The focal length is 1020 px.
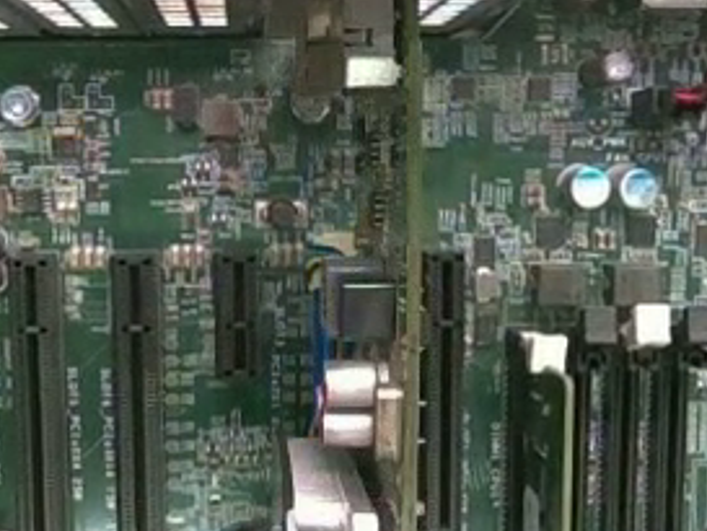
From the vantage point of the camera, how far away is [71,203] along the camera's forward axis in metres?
0.203

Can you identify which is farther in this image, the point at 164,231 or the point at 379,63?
the point at 164,231

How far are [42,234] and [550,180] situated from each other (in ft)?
0.342

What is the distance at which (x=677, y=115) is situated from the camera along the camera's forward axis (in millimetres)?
197

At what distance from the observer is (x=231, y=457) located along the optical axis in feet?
0.692

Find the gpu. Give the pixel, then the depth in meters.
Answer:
[358,516], 0.131 meters

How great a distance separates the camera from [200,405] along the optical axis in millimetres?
209

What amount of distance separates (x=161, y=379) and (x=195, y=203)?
0.037 metres

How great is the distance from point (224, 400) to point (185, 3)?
0.280 feet

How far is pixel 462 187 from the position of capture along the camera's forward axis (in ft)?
0.692

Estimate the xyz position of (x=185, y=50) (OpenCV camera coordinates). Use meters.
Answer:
(-0.034, -0.043, 0.202)

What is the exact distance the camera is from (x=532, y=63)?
210 millimetres

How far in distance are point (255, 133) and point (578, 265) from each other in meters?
0.071

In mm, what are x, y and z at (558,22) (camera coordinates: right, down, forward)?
(41, -49, 210)

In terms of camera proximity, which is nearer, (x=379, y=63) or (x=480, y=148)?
(x=379, y=63)

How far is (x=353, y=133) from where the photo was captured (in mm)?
207

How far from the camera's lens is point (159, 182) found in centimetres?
20.4
